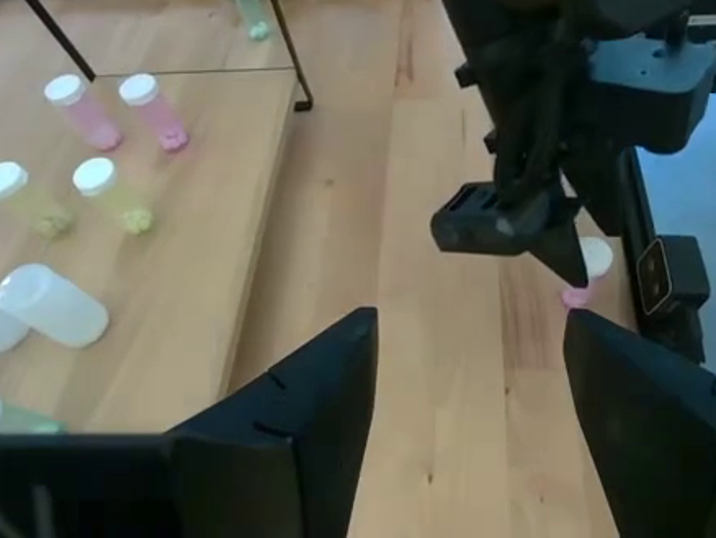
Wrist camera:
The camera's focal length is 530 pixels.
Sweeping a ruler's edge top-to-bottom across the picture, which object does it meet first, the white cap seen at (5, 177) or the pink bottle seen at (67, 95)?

the pink bottle

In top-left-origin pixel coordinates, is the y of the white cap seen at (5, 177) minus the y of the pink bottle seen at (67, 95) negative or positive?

positive

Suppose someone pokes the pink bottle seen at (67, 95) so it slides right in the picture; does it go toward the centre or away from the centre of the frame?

toward the centre

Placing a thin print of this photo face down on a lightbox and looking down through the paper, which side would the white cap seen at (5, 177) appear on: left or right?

right

